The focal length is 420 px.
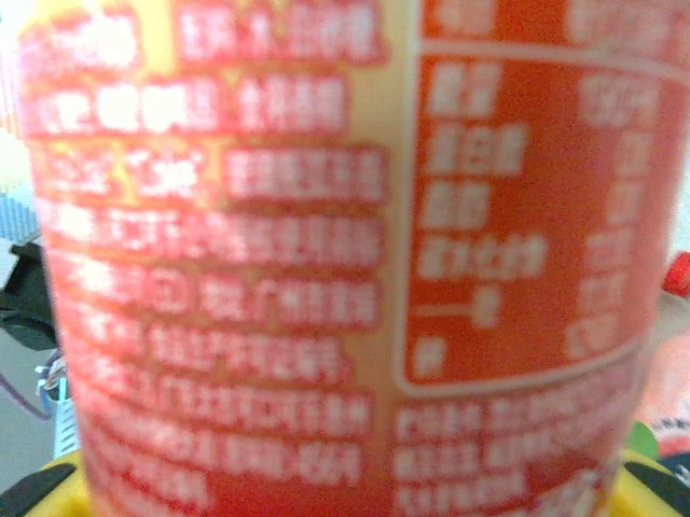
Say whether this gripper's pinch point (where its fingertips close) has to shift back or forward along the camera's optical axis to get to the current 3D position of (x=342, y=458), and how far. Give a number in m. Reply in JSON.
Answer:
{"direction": "back", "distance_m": 0.040}

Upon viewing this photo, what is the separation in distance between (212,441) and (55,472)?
27mm

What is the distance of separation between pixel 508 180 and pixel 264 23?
33mm

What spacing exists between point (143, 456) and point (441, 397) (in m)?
0.04

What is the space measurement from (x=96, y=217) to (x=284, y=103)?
0.03 metres

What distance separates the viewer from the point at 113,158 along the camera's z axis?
51mm

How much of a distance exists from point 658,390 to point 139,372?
11.45 inches

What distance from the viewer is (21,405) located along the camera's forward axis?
16.39 inches

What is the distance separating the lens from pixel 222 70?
0.156 feet

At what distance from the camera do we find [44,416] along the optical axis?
17.42 inches

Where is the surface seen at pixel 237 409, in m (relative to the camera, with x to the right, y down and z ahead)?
(-0.013, 0.019, 0.052)

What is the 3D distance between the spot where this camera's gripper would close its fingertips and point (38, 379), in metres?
0.58

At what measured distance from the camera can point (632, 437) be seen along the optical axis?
0.773 ft

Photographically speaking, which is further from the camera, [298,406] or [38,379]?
[38,379]

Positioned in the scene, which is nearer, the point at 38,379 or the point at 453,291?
the point at 453,291

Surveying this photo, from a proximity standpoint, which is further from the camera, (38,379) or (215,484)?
(38,379)

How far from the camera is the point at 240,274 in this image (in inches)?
2.01

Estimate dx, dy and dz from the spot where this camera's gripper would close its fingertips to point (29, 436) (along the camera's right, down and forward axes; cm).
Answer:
(-35.9, 16.9, 39.1)

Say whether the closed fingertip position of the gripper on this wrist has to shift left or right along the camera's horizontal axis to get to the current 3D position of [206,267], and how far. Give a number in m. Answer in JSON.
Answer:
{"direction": "left", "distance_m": 0.018}

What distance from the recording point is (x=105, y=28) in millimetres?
48

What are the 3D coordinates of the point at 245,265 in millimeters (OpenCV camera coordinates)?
(-11, 1, 51)

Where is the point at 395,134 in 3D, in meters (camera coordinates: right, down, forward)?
(0.006, -0.014, 0.048)

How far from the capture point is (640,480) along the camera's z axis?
0.191ft

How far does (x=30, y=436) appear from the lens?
0.48 metres

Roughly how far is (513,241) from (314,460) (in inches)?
1.45
